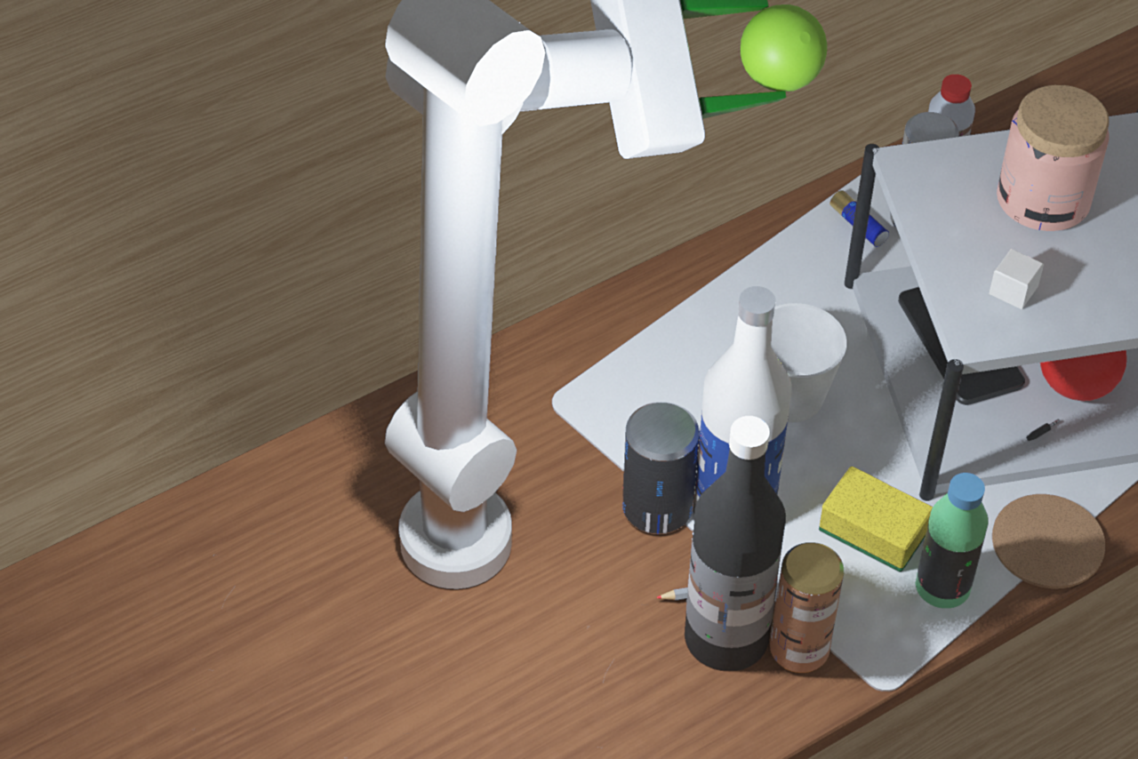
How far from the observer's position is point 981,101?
243.7 cm

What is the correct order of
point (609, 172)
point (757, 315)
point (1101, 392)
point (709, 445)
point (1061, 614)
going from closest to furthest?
1. point (757, 315)
2. point (709, 445)
3. point (1101, 392)
4. point (1061, 614)
5. point (609, 172)

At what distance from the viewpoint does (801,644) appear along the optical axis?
6.381 feet

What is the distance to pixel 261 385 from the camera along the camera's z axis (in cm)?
314.8

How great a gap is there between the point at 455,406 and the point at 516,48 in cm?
38.3

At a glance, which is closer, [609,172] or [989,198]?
[989,198]

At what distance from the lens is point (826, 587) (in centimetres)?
188.3

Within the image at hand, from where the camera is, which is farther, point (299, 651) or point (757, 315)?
point (299, 651)

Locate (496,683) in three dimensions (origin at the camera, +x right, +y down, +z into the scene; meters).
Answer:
(-0.064, 0.267, 1.980)

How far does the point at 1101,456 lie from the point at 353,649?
72.2cm

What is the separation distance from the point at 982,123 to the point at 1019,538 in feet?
1.786

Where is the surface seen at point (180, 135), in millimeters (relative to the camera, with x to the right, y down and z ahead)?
(-595, -374, 3452)

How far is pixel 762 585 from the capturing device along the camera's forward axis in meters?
1.892

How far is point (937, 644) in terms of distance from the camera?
2.004m

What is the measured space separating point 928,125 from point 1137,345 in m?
0.355

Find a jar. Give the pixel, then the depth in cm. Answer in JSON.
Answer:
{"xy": [1053, 158], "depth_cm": 198.0}

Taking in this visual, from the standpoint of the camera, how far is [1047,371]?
213.1 centimetres

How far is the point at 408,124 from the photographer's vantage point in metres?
3.469
